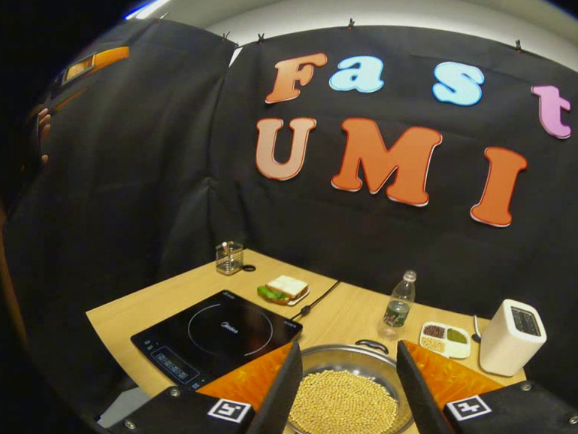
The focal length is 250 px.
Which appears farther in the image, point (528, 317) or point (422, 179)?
point (422, 179)

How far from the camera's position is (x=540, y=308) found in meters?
0.422

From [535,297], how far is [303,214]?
94.2 cm

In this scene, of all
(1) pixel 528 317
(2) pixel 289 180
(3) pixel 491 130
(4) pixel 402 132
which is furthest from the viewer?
(2) pixel 289 180

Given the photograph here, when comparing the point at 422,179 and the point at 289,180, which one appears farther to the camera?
the point at 289,180

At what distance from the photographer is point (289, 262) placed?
3.305 ft

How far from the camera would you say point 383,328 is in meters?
0.535

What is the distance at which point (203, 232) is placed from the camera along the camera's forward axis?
116.3 cm

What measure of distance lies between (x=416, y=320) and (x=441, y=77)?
0.871 m

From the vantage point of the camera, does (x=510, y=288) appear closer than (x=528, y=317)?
No

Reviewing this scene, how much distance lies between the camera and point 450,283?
0.642 meters

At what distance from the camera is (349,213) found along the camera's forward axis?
805 mm

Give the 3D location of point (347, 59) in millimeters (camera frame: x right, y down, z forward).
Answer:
(156, -642, 663)

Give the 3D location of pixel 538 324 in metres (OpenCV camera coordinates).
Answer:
(0.581, 0.284, 0.277)

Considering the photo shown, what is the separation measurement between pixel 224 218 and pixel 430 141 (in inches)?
38.08

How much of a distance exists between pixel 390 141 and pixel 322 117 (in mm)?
257

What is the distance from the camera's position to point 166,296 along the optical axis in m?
0.622

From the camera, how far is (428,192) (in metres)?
0.631

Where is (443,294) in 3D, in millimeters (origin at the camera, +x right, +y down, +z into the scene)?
(526, 301, 661)

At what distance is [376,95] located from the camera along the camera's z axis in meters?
0.646

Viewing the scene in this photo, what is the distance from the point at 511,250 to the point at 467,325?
1.072 feet

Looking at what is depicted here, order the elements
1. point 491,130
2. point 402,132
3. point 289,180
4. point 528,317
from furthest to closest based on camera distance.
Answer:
1. point 289,180
2. point 402,132
3. point 491,130
4. point 528,317

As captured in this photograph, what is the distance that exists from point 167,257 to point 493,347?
1298mm
